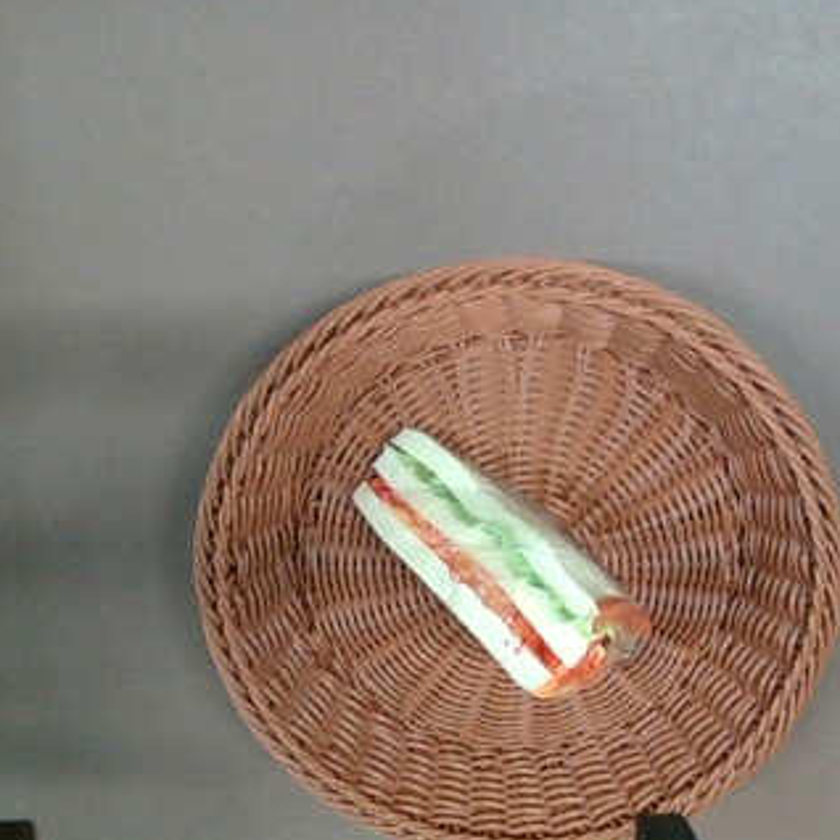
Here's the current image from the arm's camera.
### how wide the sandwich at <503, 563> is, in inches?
2.1

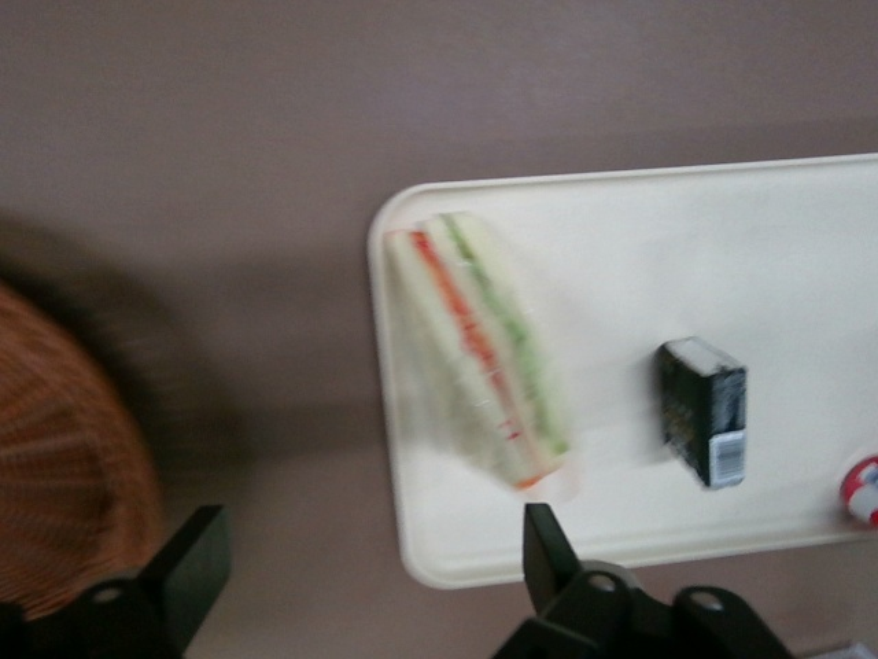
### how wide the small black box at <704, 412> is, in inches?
2.1

